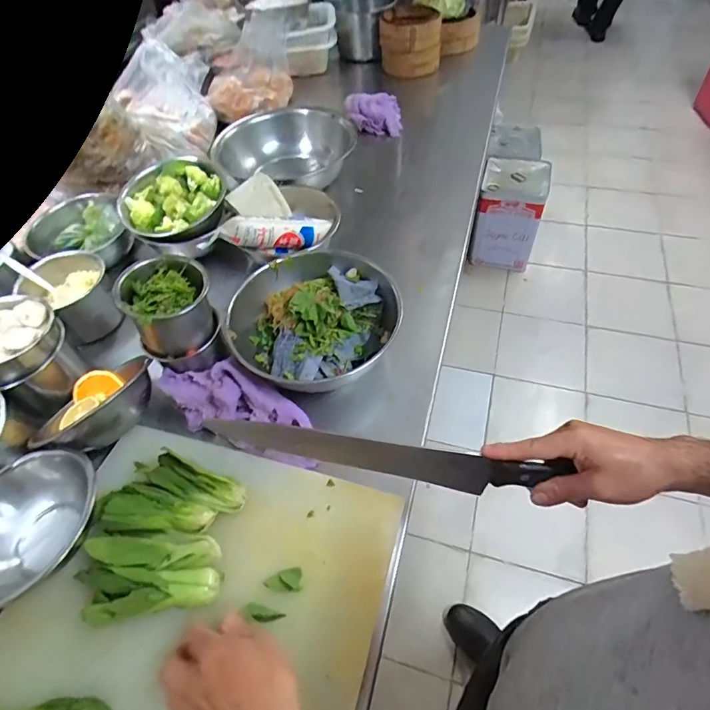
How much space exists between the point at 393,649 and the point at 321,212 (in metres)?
1.082

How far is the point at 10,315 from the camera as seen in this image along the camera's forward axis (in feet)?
1.829

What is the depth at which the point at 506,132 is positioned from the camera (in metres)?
1.938

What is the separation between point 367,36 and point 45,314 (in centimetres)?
107.1

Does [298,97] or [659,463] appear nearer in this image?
[659,463]

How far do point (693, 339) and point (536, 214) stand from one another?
76.4 cm

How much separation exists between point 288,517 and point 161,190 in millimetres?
537

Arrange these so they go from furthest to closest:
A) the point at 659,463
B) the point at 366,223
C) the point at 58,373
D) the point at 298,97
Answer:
the point at 298,97, the point at 366,223, the point at 58,373, the point at 659,463

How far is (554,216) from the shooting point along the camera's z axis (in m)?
2.194

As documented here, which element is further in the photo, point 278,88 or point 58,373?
point 278,88

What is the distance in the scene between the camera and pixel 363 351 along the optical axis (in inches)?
23.37

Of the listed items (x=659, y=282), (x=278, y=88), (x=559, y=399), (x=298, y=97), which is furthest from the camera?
(x=659, y=282)

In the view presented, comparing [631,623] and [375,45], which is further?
[375,45]

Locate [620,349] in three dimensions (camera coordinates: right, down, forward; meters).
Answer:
(1.040, -0.022, 1.745)

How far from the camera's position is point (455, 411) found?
63.59 inches

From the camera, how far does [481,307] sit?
177.5cm

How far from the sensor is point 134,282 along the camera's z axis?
0.515 metres

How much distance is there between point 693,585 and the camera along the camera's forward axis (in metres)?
0.220

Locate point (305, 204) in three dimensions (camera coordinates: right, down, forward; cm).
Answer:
(-8.3, -25.2, 74.3)

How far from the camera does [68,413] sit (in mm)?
533

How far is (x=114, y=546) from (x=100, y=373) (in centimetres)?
22.1

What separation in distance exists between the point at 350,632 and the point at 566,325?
5.343 ft

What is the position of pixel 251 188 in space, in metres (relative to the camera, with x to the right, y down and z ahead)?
(-0.161, -0.259, 0.690)
